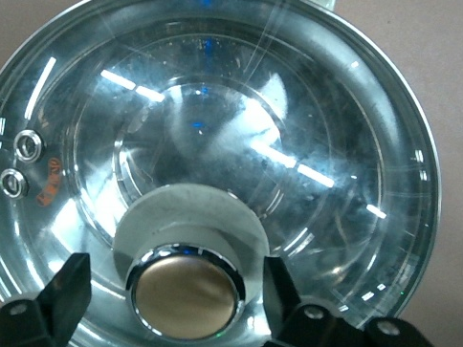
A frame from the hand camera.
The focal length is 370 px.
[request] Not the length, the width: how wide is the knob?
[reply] I'd put it at 5.7 cm.
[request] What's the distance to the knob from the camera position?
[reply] Looks like 13.0 cm.
